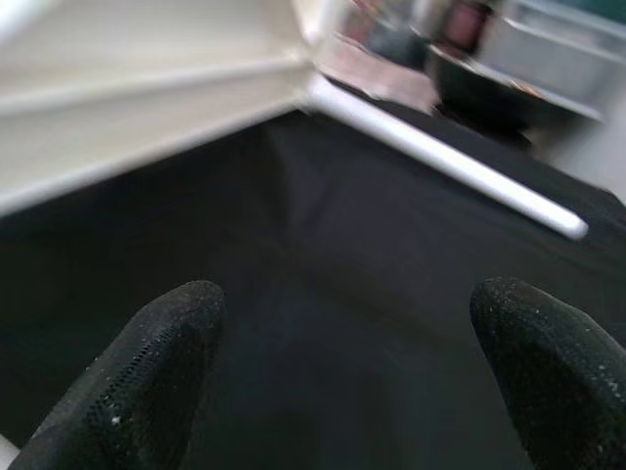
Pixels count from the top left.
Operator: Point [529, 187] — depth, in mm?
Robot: 529 millimeters
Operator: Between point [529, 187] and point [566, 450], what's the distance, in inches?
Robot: 20.9 inches
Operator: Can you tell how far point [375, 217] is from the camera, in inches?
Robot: 13.5 inches
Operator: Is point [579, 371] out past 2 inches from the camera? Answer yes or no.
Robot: Yes
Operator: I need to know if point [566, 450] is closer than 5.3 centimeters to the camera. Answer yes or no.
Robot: No
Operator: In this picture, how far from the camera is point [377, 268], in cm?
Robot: 28.7 centimeters
